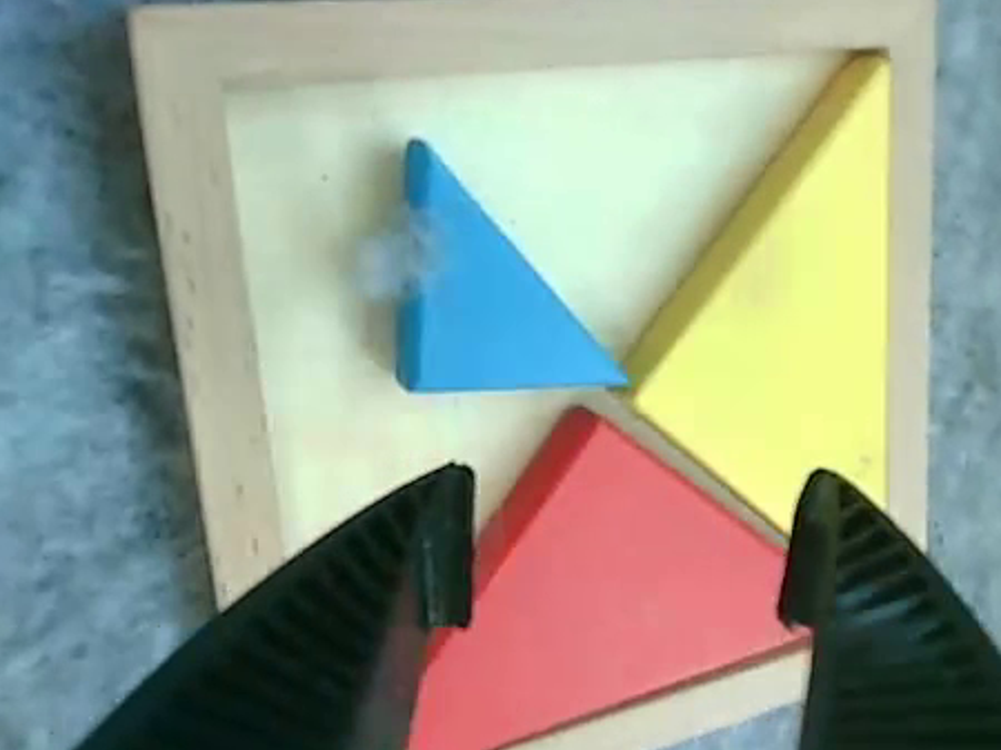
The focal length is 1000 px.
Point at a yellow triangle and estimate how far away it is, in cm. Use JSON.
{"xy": [755, 368], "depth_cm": 15.8}
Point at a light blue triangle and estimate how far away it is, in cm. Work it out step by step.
Pixel: (483, 323)
Endpoints: (399, 366), (524, 258)
Size in the image = √((524 - 399)² + (366 - 258)²) = 165 px
True size ≈ 2.2 cm
Depth = focal length · true size / size in the image = 1000 · 2.2 / 165 = 13.3 cm
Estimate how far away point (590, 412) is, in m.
0.15
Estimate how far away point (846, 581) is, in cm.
10.0
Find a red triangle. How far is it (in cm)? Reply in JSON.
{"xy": [621, 586], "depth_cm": 15.5}
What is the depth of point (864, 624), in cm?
9.5
